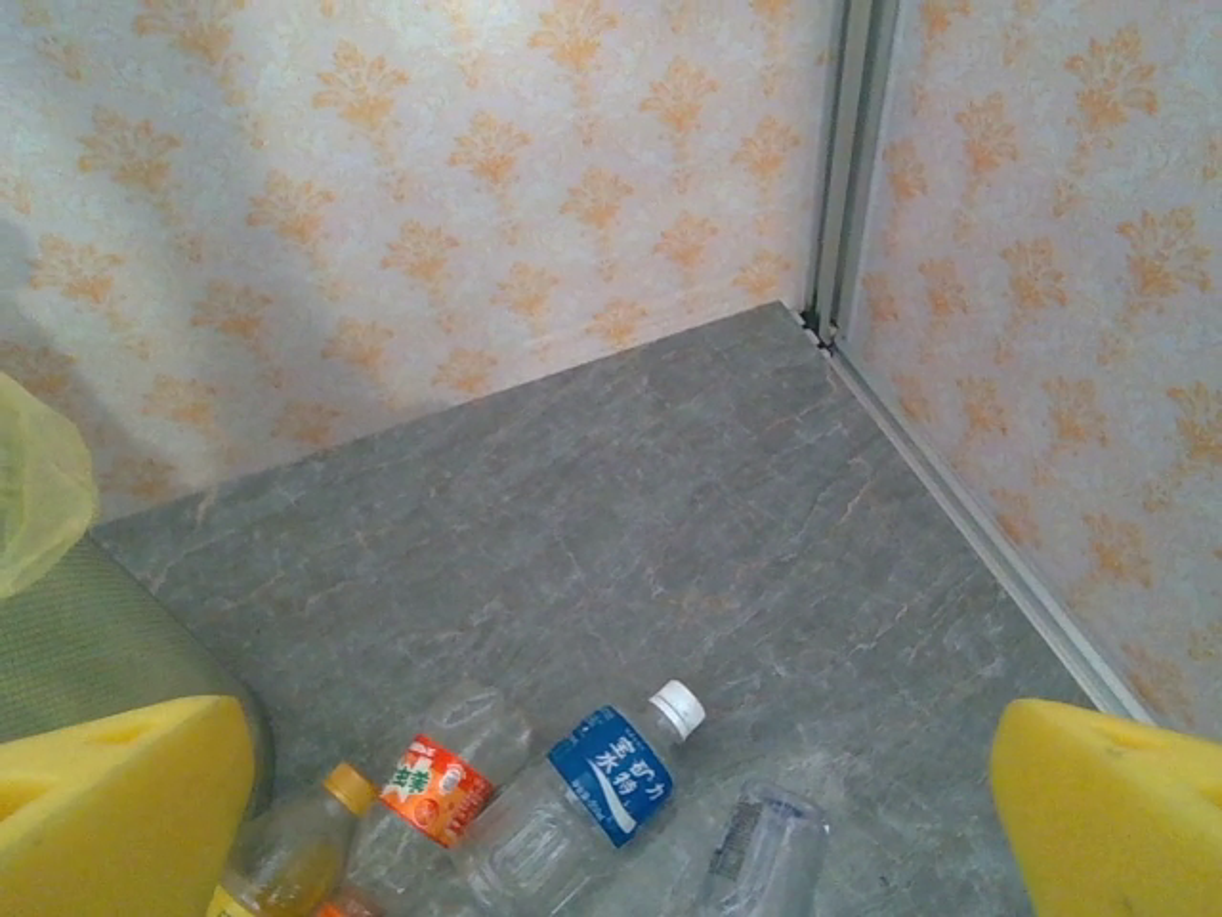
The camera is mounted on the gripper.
Tell me the width of the blue label at <608, 765> in the real world.
(A) 6.1 centimetres
(B) 3.7 centimetres
(C) 9.9 centimetres
=> A
How far should the jaws open to grab the orange-label bottle at <434, 788>?
(A) 5.2 centimetres
(B) 2.4 centimetres
(C) 11.3 centimetres
(D) 1.1 centimetres
=> A
If you measured straight from the white cap at <676, 702> to the blue label at <608, 765> with a ruler, what would you get?
(A) 5.7 centimetres
(B) 19.8 centimetres
(C) 10.7 centimetres
=> A
